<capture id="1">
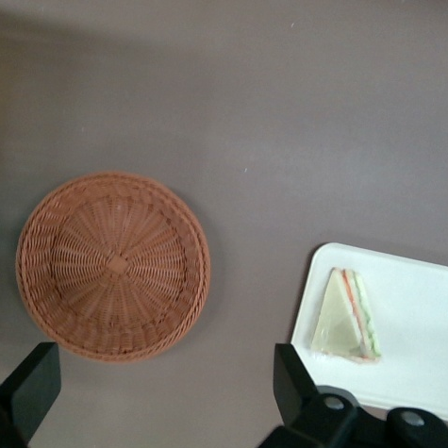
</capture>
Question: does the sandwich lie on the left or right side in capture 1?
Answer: right

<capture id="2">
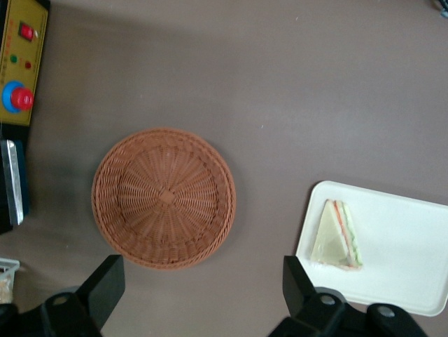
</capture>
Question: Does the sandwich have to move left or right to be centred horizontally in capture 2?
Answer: left

